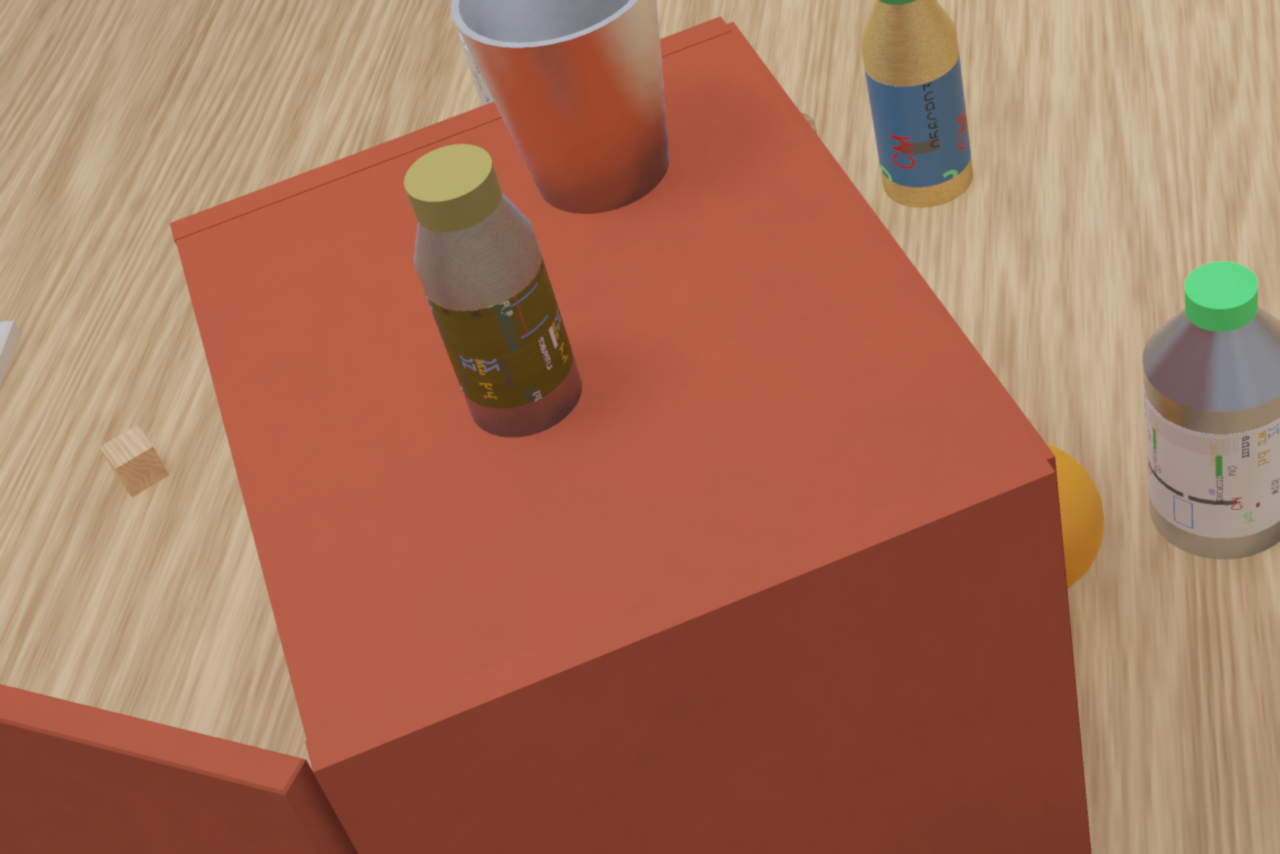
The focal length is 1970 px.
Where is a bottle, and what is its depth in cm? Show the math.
Pixel: (490, 295)
Edges: (441, 148), (535, 433)
Size in the image = sqrt((535 - 441)^2 + (433 - 148)^2) = 300 px
Real size ≈ 11.0 cm
Depth = focal length * real size / size in the image = 1970 * 11.0 / 300 = 72.2 cm
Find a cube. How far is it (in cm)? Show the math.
Pixel: (134, 461)
Edges: (119, 435), (150, 486)
Size in the image = sqrt((150 - 119)^2 + (486 - 435)^2) = 60 px
Real size ≈ 3.3 cm
Depth = focal length * real size / size in the image = 1970 * 3.3 / 60 = 108.3 cm
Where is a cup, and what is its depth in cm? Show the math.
Pixel: (576, 93)
Edges: (498, 109), (664, 95)
Size in the image = sqrt((664 - 498)^2 + (109 - 95)^2) = 167 px
Real size ≈ 6.5 cm
Depth = focal length * real size / size in the image = 1970 * 6.5 / 167 = 76.7 cm
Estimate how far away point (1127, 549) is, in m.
0.92
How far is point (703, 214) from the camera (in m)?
0.78
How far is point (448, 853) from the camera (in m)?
0.67
